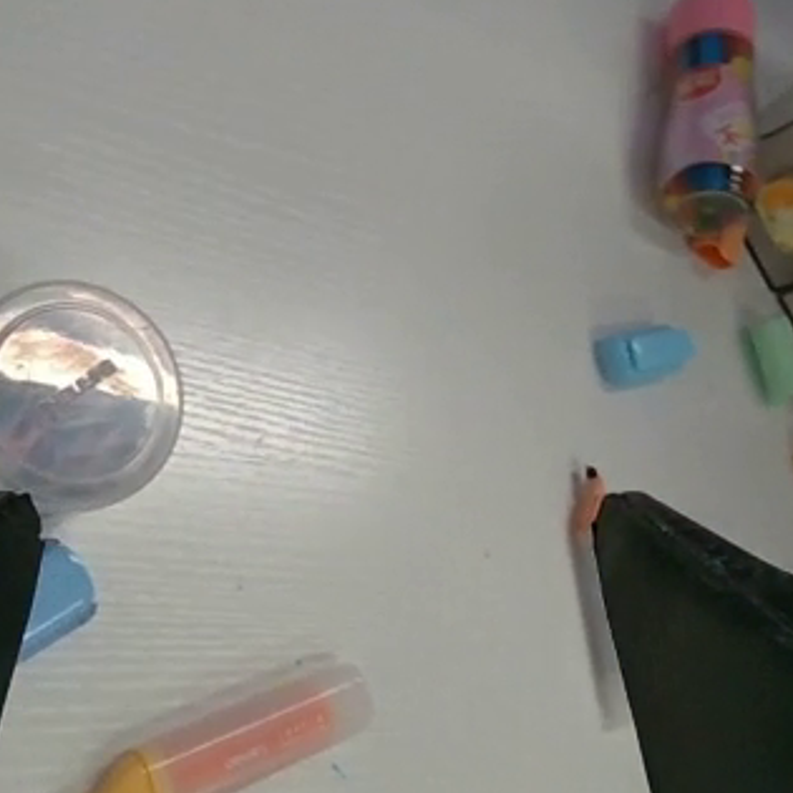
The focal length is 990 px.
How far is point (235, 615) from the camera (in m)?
0.316
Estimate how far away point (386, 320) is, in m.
0.373
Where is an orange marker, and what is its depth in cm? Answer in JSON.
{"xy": [225, 743], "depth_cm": 29.5}
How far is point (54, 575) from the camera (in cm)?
27.4
